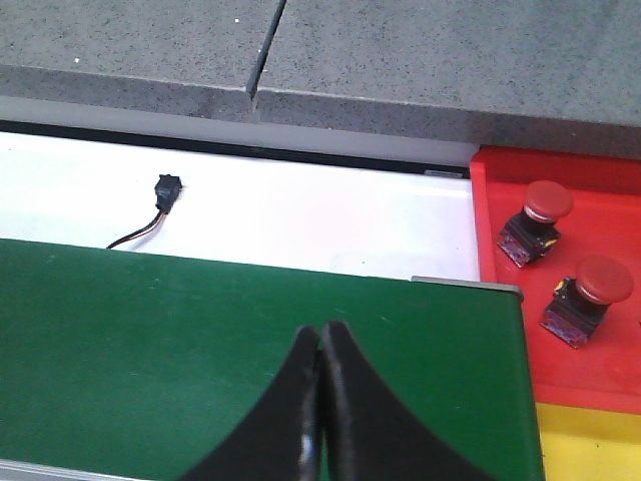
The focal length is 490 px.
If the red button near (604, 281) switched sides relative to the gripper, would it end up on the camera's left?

yes

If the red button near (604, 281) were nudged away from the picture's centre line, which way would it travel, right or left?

right

